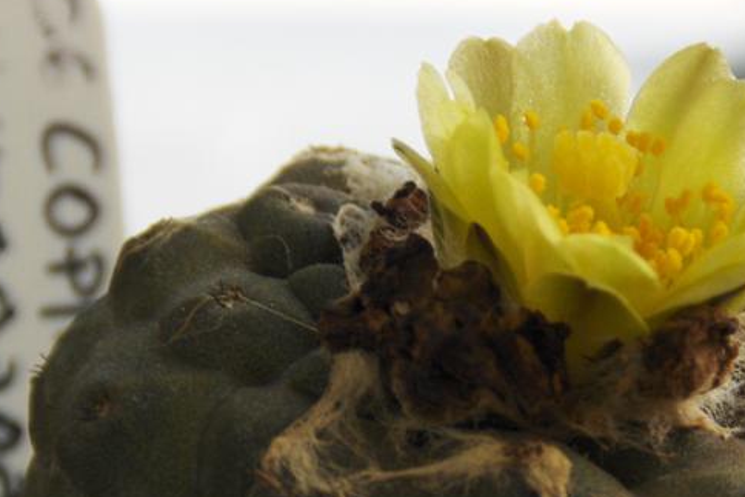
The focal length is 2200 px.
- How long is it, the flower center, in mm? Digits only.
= 16
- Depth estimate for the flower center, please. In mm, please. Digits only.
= 135
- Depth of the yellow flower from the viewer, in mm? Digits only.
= 135
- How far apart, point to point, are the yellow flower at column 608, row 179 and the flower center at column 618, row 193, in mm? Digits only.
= 1
